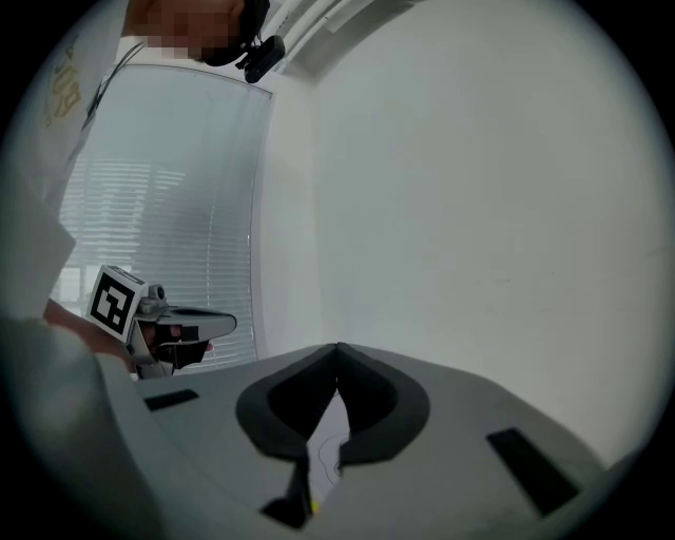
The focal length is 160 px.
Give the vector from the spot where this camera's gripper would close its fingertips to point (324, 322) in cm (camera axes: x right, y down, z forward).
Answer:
(-5.2, 18.8, 58.6)

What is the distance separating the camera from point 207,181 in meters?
0.476

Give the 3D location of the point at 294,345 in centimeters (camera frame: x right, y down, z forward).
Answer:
(-17.5, 31.7, 60.8)

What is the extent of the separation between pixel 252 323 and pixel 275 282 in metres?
0.178

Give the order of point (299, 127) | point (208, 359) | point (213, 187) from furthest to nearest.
point (299, 127)
point (213, 187)
point (208, 359)

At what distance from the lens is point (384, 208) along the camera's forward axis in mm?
468

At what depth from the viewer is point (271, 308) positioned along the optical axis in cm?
57.4

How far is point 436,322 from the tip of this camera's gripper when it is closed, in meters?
0.359

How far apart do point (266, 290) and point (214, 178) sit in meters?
0.502

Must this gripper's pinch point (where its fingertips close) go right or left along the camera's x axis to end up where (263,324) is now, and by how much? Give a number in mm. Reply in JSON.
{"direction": "left", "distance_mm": 267}

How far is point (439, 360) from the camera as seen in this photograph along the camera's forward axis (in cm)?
33.2

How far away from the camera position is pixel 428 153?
349 millimetres

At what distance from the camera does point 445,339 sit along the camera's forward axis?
32.7cm

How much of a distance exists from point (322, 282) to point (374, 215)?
0.366 meters

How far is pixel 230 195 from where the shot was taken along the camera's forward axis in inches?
21.10

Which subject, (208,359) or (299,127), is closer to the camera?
(208,359)

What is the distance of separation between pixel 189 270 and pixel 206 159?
0.459 metres

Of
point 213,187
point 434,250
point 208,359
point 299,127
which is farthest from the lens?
point 299,127

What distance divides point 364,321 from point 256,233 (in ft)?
1.696

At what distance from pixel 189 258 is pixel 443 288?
76.6cm

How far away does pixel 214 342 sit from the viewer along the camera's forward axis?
0.438m

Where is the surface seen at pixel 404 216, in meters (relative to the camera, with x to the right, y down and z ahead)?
(0.189, -0.146, 0.418)

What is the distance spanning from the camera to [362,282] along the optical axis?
53.7cm

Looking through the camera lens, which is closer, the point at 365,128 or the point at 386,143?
the point at 386,143

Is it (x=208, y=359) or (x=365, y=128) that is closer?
(x=208, y=359)

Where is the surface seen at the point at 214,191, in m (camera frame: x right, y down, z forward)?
(-0.479, -0.302, 0.496)

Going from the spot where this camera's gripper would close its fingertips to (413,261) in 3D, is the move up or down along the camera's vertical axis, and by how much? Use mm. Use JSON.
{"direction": "up", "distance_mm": 73}
